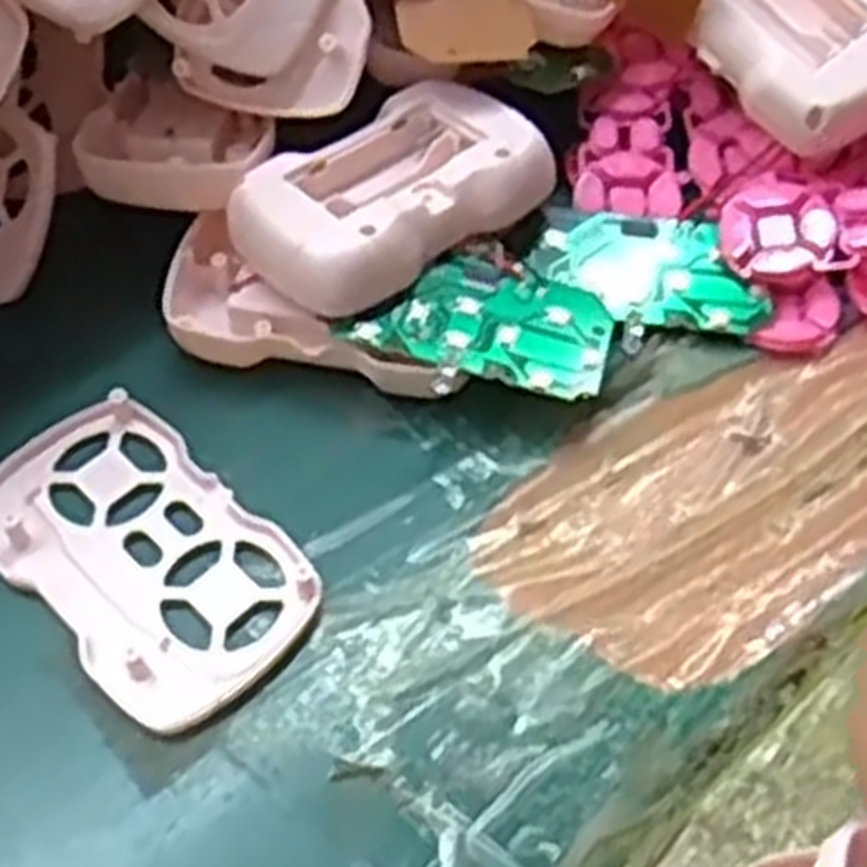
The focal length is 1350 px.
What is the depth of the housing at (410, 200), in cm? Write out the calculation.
Opposite edges: (252, 270), (532, 122)
True size: about 8.7 cm
Size in the image = sqrt((532 - 252)^2 + (270 - 122)^2) = 317 px
Depth = focal length * true size / size in the image = 1350 * 8.7 / 317 = 37.1 cm
